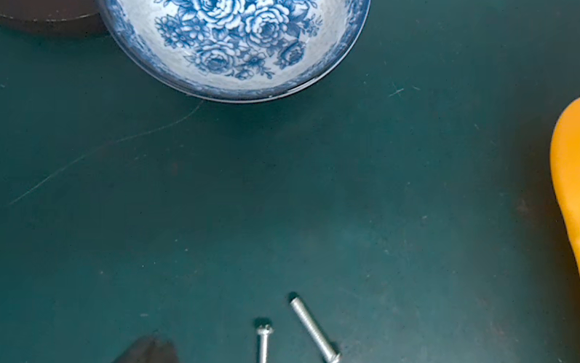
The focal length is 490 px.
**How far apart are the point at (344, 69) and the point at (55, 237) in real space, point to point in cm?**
15.0 centimeters

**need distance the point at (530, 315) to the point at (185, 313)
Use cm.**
16.6 centimeters

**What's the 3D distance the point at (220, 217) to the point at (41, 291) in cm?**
7.5 centimeters

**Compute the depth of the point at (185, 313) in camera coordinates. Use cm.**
24.4 centimeters

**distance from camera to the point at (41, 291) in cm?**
24.6 centimeters

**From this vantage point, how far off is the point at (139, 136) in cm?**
25.5 centimeters

